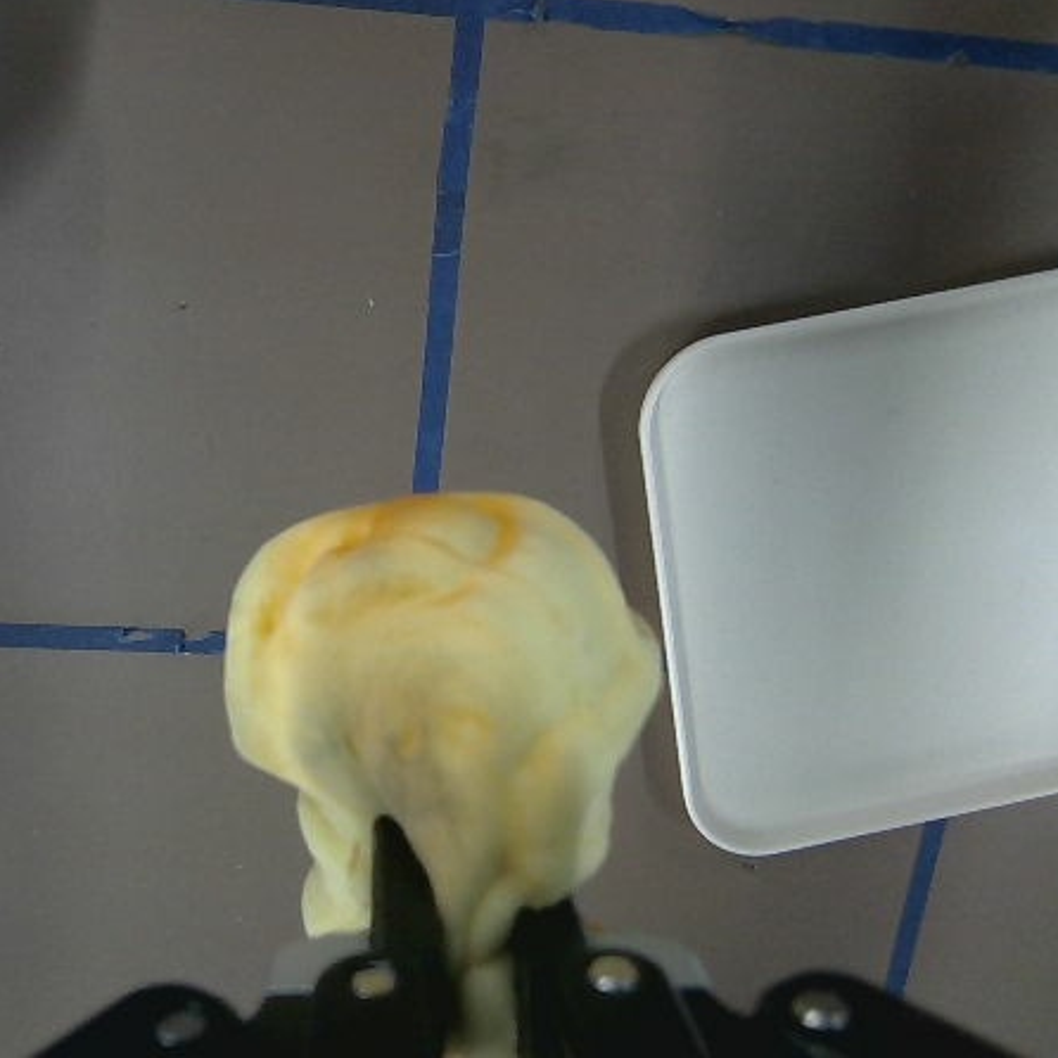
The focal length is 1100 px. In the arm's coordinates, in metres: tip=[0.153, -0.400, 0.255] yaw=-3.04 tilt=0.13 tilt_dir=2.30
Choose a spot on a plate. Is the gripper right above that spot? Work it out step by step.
Plate: pixel (893, 482)
Spot straight below the gripper: (460, 885)
Error right in the image ≈ 0.207 m
Error up in the image ≈ -0.003 m
Image right, in the arm's axes = (cos(yaw), sin(yaw)) = (cos(-3.04), sin(-3.04)) = (-0.995, -0.101)
Image up, in the arm's axes = (-sin(yaw), cos(yaw)) = (0.101, -0.995)
Move = error right * image right + error up * image up = 0.207 * (-0.995, -0.101) + (-0.003) * (0.101, -0.995) = (-0.206, -0.018) m
Target = tip + move = (0.153, -0.400) + (-0.206, -0.018) = (-0.053, -0.418) m
Length of the move = sqrt((-0.206)^2 + (-0.018)^2) = 0.207 m
Lined up (within 0.02 m)? 0.207 >= 0.02, so no
